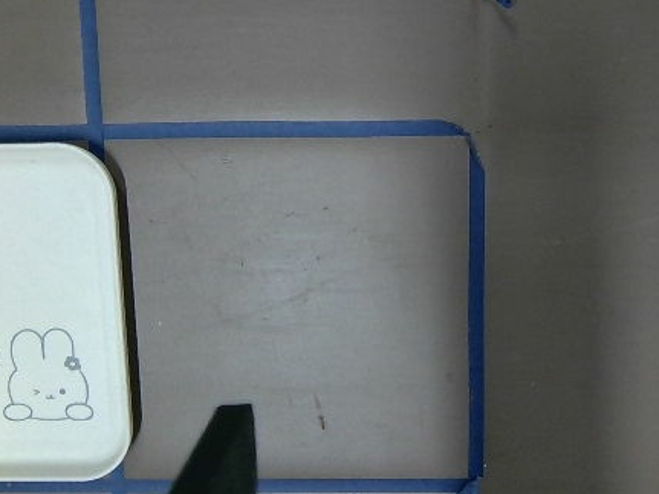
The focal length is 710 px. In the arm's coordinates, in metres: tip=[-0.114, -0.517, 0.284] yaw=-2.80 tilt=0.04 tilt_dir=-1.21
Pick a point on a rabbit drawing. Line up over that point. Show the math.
Rabbit drawing: pixel (45, 375)
Where the gripper would land: (446, 218)
Gap right in the image: about -0.265 m
Gap up in the image: about -0.101 m
Image right, in the arm's axes = (cos(yaw), sin(yaw)) = (cos(-2.80), sin(-2.80)) = (-0.942, -0.335)
Image up, in the arm's axes = (-sin(yaw), cos(yaw)) = (0.335, -0.942)
Move = gap right * image right + gap up * image up = -0.265 * (-0.942, -0.335) + (-0.101) * (0.335, -0.942) = (0.216, 0.184) m
Goal = tip + move = (-0.114, -0.517) + (0.216, 0.184) = (0.102, -0.333) m
Length of the move = sqrt(0.216^2 + 0.184^2) = 0.284 m
Lined up before the move (within 0.02 m)? 0.284 >= 0.02, so no
